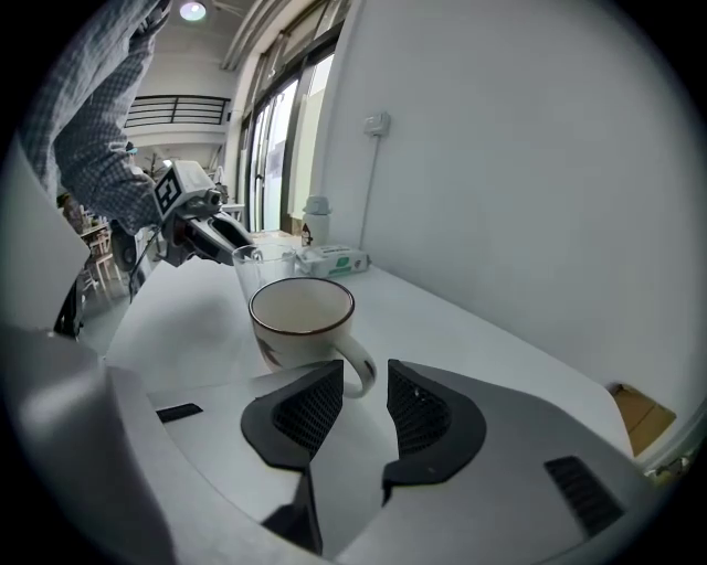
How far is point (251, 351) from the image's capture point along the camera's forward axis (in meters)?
0.178

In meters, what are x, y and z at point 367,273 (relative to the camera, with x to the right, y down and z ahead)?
(0.025, -0.021, 0.453)

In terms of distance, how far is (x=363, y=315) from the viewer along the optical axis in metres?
0.283

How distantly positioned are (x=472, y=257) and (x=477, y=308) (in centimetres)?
14.6

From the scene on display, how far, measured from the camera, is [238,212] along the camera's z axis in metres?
2.695

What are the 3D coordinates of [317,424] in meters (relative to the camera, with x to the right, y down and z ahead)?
(-0.023, 0.082, 0.077)

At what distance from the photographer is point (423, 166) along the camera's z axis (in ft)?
1.414

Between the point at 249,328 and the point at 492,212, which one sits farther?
the point at 492,212

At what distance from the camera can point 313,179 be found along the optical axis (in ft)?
2.458

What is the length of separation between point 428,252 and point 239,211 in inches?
140.74

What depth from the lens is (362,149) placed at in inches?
21.77

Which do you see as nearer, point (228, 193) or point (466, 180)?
point (466, 180)

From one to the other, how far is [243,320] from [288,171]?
180.9 centimetres

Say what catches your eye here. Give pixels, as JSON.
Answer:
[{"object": "white mug", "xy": [301, 320]}]

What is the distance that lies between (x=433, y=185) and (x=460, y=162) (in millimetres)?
101

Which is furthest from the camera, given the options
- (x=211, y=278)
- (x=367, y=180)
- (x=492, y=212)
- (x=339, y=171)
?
(x=339, y=171)

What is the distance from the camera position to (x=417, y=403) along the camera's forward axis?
0.072 meters

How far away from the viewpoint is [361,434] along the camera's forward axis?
11.8 cm
